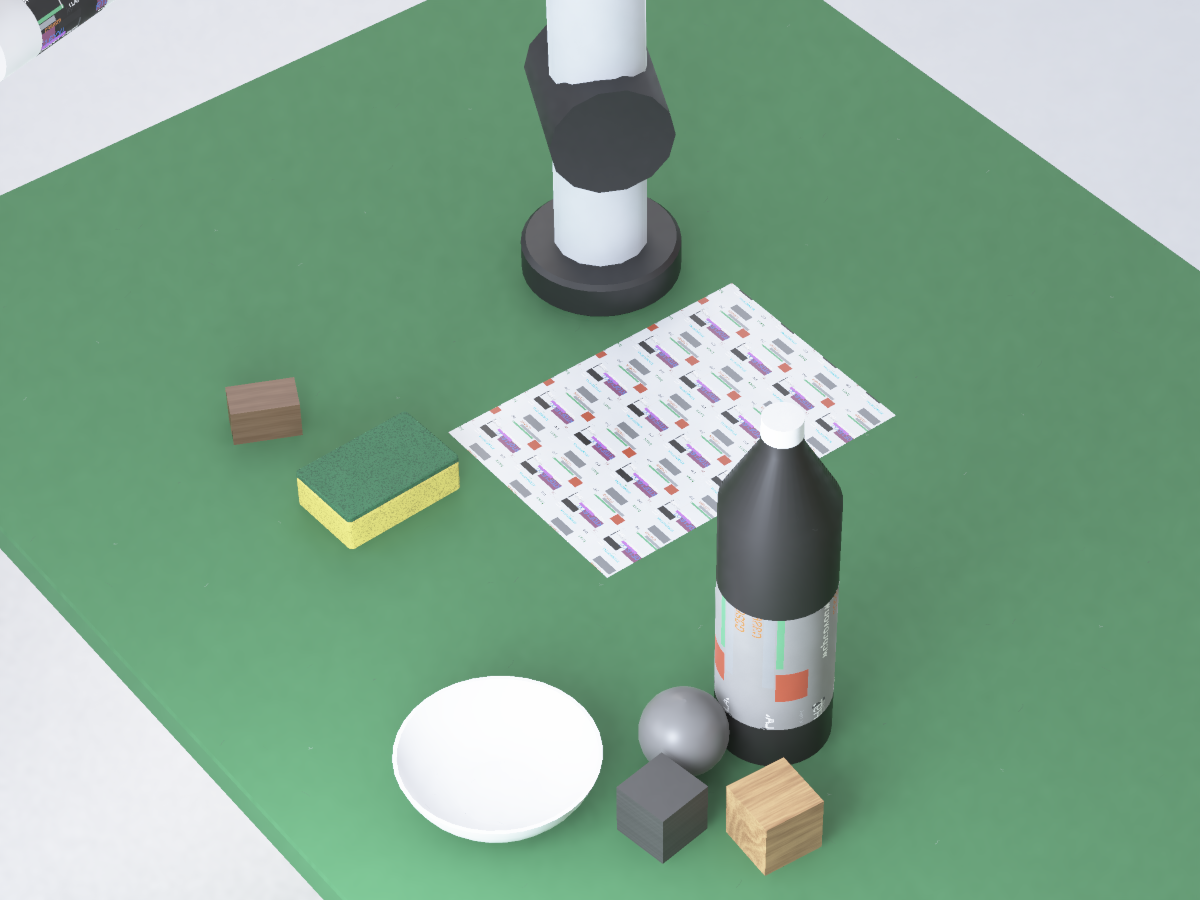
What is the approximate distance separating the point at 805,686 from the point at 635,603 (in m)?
0.219

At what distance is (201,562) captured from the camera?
2730 millimetres

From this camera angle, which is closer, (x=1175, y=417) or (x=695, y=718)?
(x=695, y=718)

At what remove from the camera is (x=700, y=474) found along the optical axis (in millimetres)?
2795

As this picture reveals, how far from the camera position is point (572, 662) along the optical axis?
2649mm

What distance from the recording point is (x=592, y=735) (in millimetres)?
2537

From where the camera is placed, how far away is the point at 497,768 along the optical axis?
2.567 metres

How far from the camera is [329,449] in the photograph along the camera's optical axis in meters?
2.821

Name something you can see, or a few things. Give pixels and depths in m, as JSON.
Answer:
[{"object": "block", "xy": [662, 807], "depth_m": 2.483}, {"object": "ball", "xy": [685, 728], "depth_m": 2.519}]

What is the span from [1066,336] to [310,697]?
2.381 ft

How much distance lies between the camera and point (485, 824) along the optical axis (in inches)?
99.54

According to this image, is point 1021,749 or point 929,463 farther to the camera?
point 929,463

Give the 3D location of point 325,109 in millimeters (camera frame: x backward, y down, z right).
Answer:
(-3143, -306, -247)

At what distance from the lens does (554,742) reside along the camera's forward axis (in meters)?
2.568

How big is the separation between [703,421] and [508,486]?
174 millimetres

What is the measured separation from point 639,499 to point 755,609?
33.2 centimetres

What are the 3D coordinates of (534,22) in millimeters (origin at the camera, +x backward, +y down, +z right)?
(-3234, -396, -61)

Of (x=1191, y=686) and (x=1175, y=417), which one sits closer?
(x=1191, y=686)
